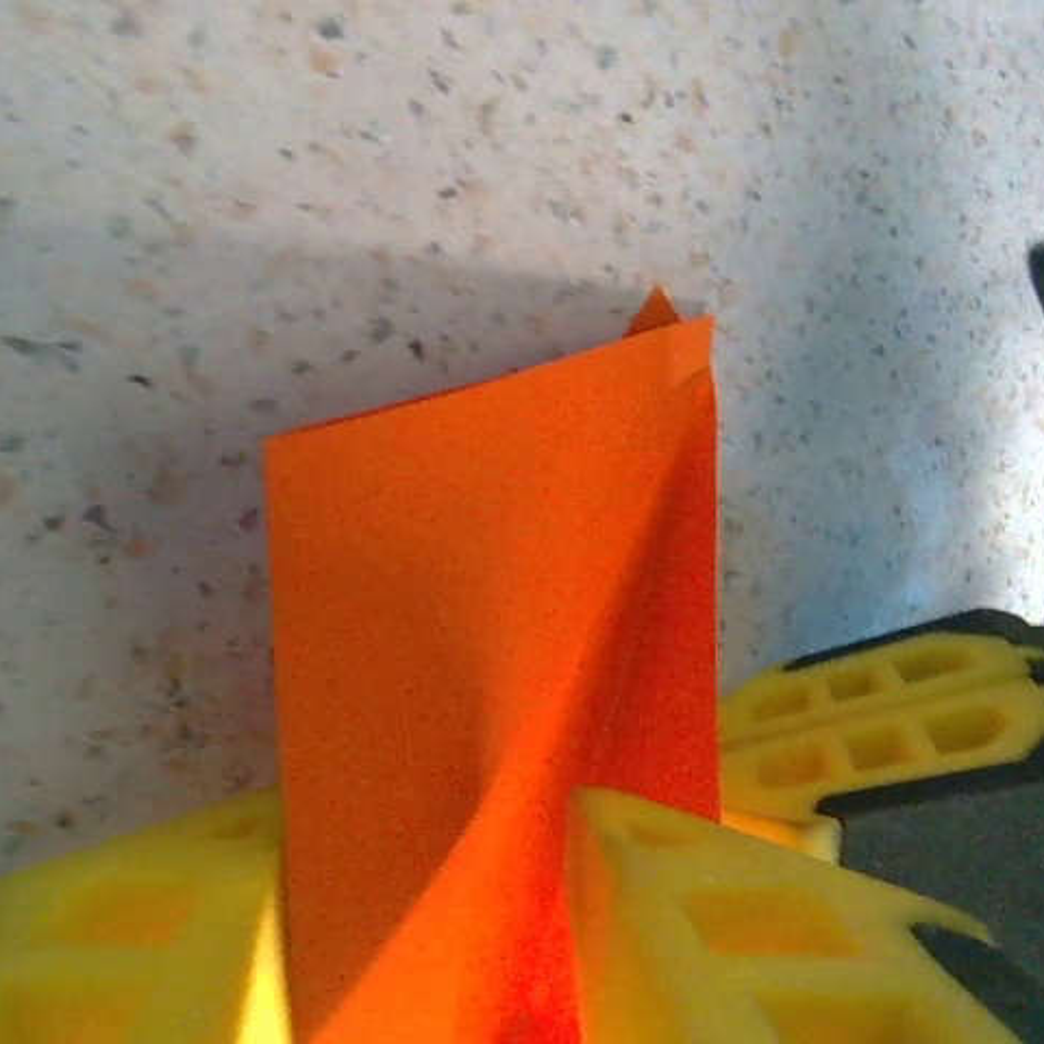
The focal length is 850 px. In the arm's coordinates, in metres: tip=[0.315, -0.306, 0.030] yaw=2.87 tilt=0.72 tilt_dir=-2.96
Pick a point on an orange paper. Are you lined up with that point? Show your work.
Orange paper: at (496, 549)
Where the gripper would land if lowered straight down: (442, 831)
Gap right in the image ≈ 0.011 m
Gap up in the image ≈ 0.030 m
Image right, in the arm's axes = (cos(yaw), sin(yaw)) = (cos(2.87), sin(2.87)) = (-0.963, 0.268)
Image up, in the arm's axes = (-sin(yaw), cos(yaw)) = (-0.268, -0.963)
Move = gap right × image right + gap up × image up = 0.011 × (-0.963, 0.268) + 0.030 × (-0.268, -0.963) = (-0.019, -0.026) m
Goal = tip + move = (0.315, -0.306) + (-0.019, -0.026) = (0.296, -0.332) m
Distance to move = √((-0.019)² + (-0.026)²) = 0.032 m
Lined up (within 0.02 m)? 0.032 ≥ 0.02, so no
